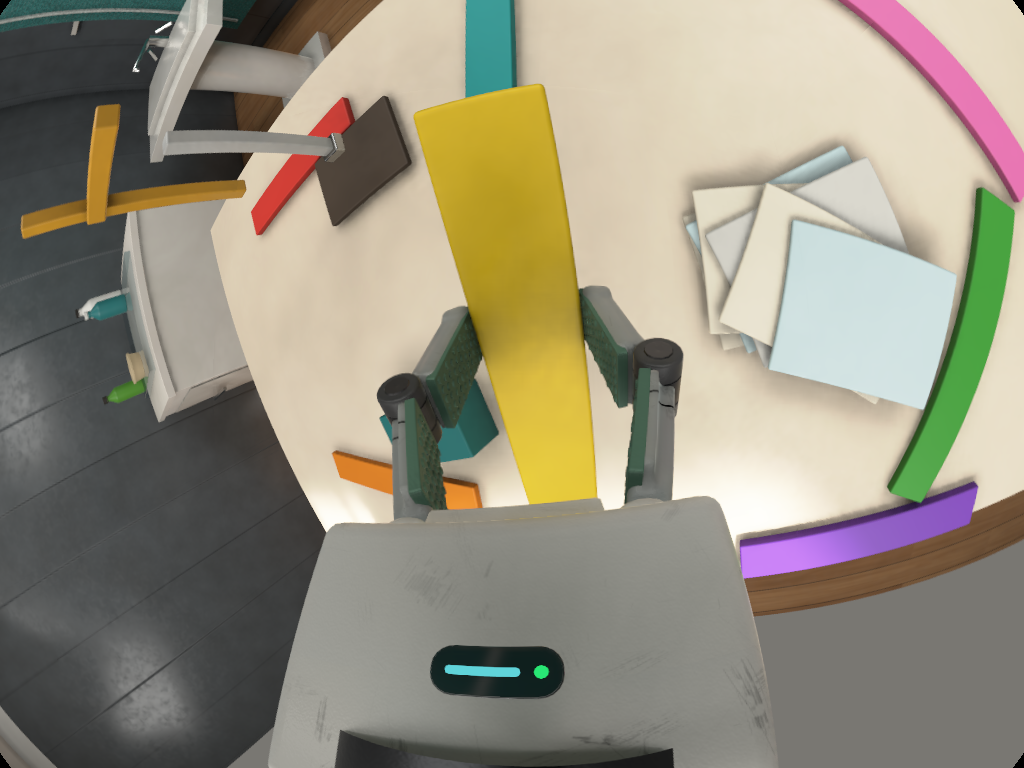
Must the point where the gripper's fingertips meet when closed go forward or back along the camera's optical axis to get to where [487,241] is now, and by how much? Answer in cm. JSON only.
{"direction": "back", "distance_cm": 2.5}

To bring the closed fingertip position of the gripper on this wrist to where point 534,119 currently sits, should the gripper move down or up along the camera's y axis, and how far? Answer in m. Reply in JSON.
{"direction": "up", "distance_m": 0.065}

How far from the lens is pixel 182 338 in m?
0.859

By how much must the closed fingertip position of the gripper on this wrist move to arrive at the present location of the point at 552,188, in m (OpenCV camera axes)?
(0.007, -0.046, -0.038)

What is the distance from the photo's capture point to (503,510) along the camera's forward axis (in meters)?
0.070

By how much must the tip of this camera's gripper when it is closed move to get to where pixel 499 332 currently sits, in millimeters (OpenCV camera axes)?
(-12, 0, 0)

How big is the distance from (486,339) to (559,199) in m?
0.065

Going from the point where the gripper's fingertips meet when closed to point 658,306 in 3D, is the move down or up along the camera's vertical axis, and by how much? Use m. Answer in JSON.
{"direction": "up", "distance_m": 0.036}

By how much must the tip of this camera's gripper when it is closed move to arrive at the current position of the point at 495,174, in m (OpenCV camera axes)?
(-0.013, -0.050, -0.041)

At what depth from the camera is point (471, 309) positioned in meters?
0.151

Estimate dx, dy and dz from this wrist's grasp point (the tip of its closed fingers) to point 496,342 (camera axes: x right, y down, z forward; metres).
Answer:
(-0.014, 0.004, 0.004)

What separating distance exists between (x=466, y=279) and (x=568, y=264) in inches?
1.55

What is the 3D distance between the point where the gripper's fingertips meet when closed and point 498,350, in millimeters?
16

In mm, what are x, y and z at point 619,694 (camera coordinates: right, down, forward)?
(14, 40, 37)

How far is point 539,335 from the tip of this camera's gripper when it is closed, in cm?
0.5

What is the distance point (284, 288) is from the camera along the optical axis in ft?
1.539

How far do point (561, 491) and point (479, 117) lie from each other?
0.203m

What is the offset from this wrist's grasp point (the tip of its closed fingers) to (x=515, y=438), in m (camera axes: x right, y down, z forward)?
(-0.005, 0.050, 0.041)

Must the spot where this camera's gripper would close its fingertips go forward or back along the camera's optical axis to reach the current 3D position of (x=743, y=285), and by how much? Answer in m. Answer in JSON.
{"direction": "forward", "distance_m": 0.051}

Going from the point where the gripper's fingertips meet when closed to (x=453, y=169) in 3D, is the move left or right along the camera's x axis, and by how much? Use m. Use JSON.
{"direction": "left", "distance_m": 0.027}
